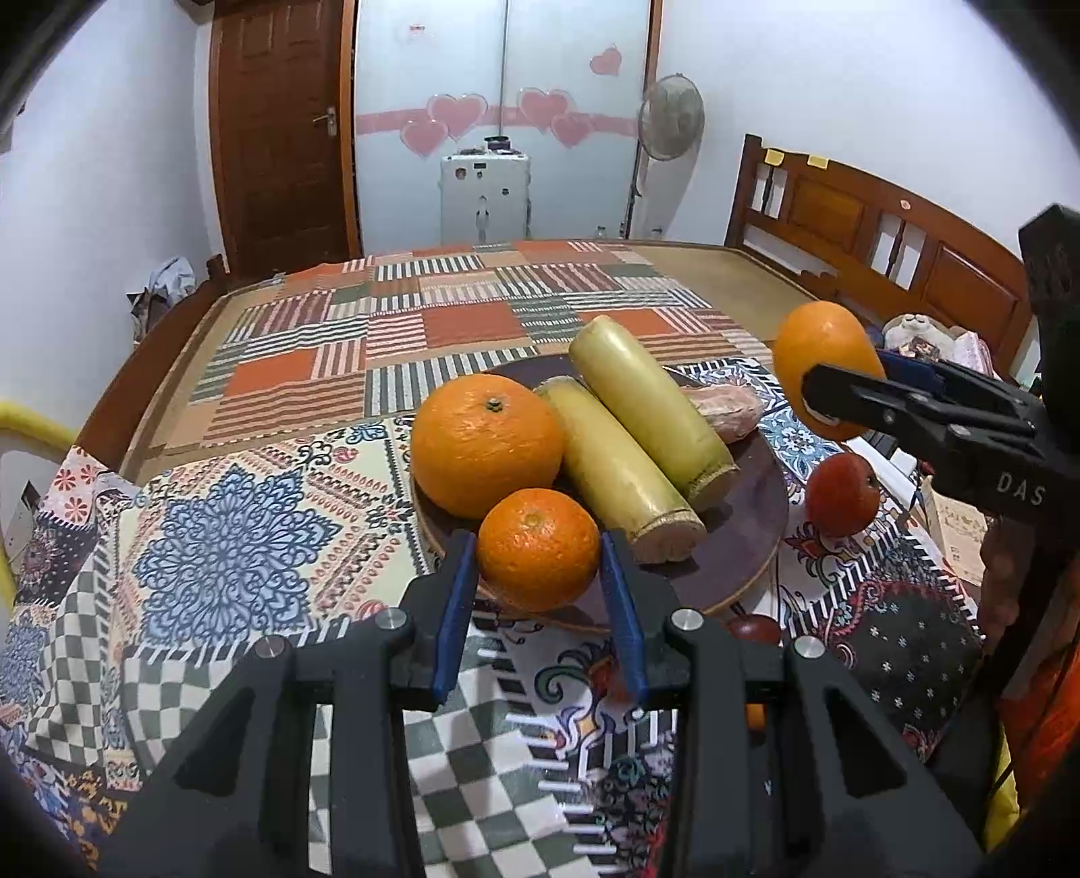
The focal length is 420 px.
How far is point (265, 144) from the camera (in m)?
1.54
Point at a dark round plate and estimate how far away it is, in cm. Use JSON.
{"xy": [748, 525], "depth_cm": 18.1}
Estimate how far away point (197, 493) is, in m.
0.20
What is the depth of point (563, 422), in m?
0.20
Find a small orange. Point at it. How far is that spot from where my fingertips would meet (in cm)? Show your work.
Where the fingertips would meet: at (540, 543), depth ≈ 13.1 cm
Small orange: at (538, 544), depth ≈ 10.9 cm
Forward = object depth − fingertip depth = 10.9 − 13.1 = -2.2 cm
Right of the fingertips ≈ -0.1 cm
Down from the fingertips ≈ -0.6 cm
Straight-line distance = √(forward² + right² + down²) = √((-2.2)² + (-0.1)² + (-0.6)²) = 2.3 cm
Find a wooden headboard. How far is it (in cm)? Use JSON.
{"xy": [834, 209], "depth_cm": 96.5}
